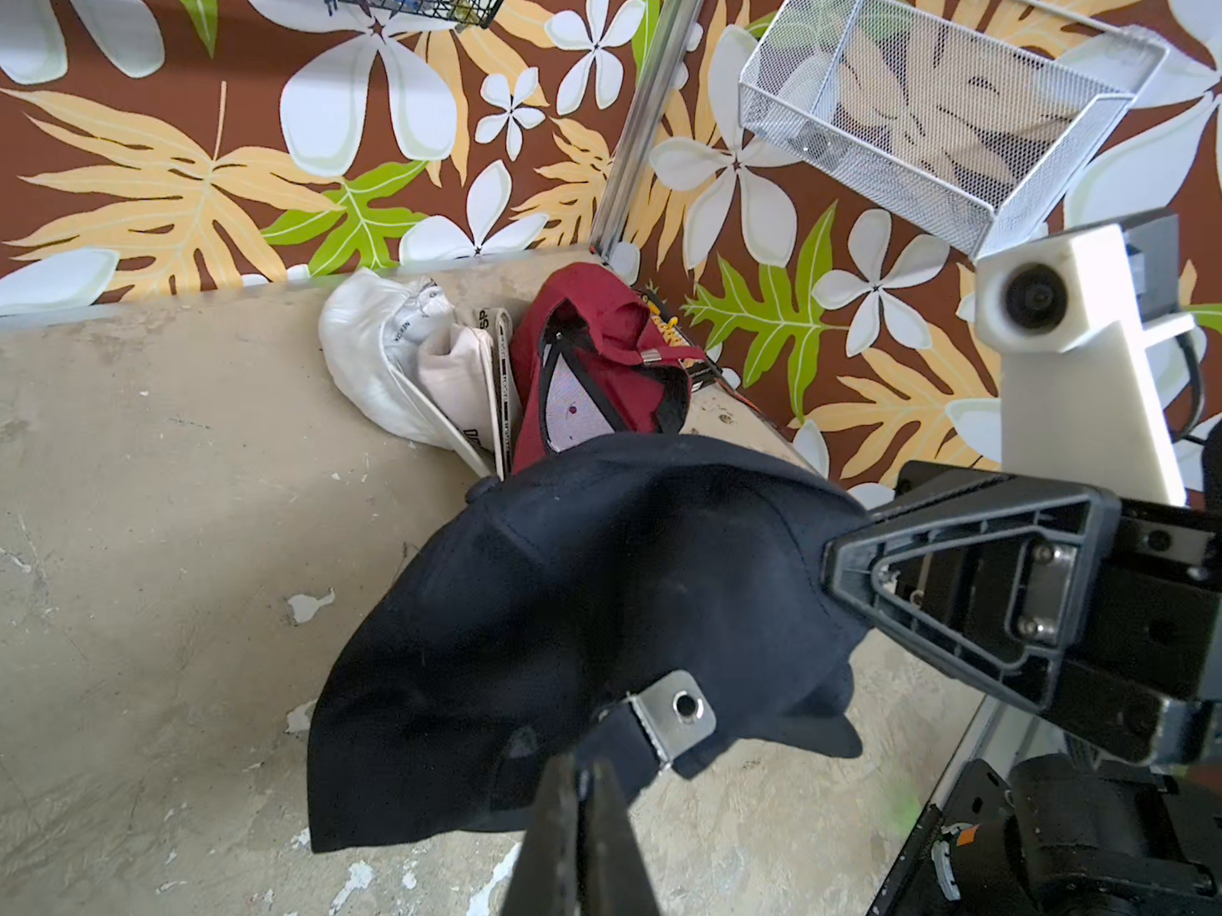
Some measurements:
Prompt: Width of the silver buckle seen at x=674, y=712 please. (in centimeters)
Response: 1.7

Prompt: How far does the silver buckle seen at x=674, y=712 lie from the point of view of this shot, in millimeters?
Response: 138

